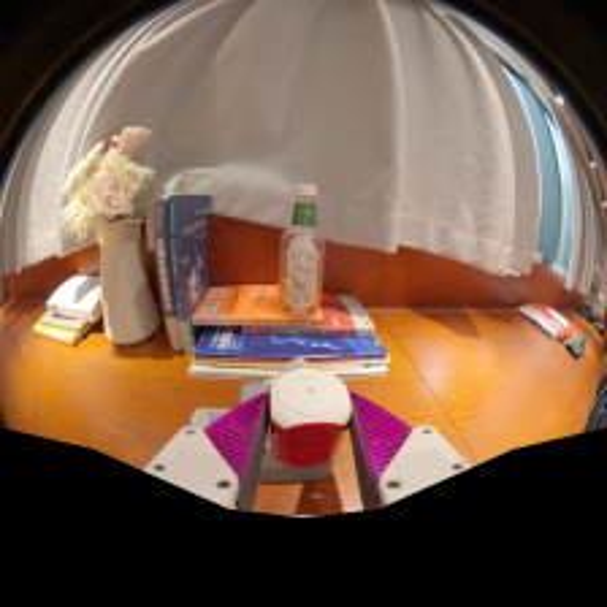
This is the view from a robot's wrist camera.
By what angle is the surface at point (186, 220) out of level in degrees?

88 degrees

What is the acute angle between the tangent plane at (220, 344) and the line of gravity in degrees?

89 degrees

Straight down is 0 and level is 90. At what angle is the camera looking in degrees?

65 degrees

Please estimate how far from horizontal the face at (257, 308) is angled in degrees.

1 degree

